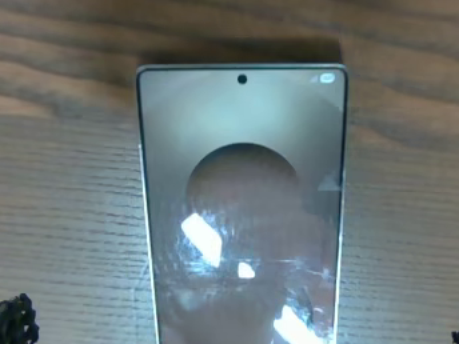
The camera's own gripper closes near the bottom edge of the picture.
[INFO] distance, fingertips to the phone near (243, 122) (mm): 84
